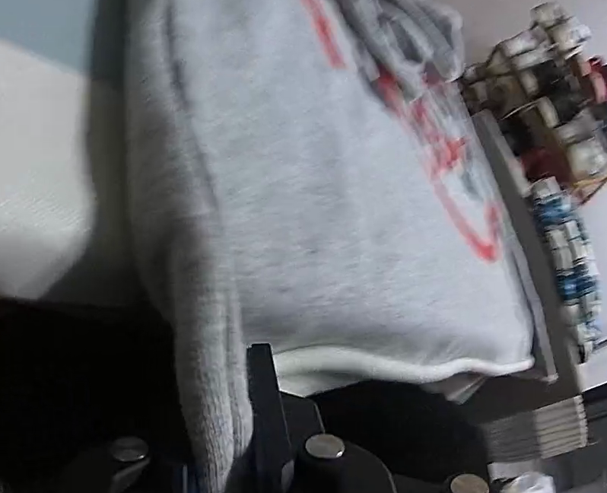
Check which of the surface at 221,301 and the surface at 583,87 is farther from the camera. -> The surface at 583,87.
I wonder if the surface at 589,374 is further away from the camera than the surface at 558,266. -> Yep.
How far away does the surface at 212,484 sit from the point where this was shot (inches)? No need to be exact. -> 3 inches.
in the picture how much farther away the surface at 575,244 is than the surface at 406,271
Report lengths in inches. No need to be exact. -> 11 inches.
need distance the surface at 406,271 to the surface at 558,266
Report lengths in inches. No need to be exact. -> 14 inches.
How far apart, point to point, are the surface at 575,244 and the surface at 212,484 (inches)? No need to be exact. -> 21 inches.
